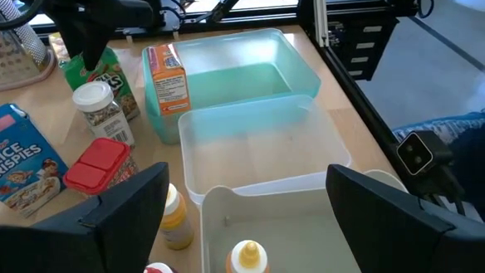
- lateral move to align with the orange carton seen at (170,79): 7.4 centimetres to the left
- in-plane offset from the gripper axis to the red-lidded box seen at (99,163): 14.2 centimetres to the left, 7.8 centimetres down
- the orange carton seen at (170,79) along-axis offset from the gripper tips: 23.4 centimetres
